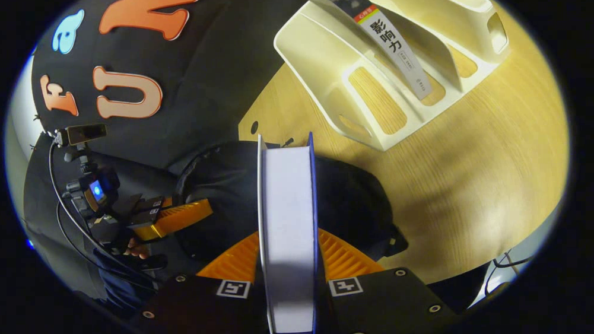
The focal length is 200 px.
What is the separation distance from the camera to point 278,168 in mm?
118

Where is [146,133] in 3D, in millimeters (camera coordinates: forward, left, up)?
(640, 670, 159)

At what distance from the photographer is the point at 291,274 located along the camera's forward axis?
10.0 centimetres

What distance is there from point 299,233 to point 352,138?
0.16 m

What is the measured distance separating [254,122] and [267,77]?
0.662 feet

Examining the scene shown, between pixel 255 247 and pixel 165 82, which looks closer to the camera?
pixel 255 247

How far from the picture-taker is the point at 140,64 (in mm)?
348

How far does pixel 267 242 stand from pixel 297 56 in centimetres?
32.6

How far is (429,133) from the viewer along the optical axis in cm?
22.8

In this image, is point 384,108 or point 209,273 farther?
point 384,108

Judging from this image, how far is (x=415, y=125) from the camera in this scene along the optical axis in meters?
0.24

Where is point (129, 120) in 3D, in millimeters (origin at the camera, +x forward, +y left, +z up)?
(527, 684, 204)

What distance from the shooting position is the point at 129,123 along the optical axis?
54.0 centimetres

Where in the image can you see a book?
(287, 232)

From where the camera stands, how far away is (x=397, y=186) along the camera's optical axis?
0.26 meters

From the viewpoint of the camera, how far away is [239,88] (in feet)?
2.05

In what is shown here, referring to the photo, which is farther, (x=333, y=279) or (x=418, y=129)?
(x=418, y=129)

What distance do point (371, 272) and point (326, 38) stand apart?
0.38 meters
